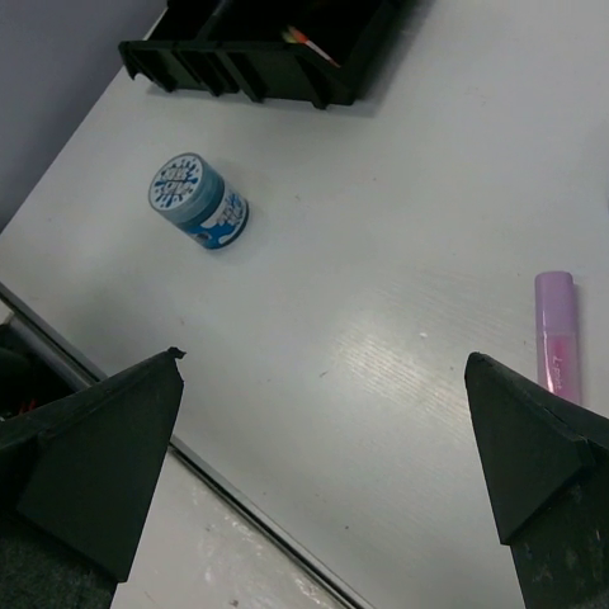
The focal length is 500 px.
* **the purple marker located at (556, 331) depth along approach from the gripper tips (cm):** 10.6
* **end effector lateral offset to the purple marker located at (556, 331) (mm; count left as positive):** -141
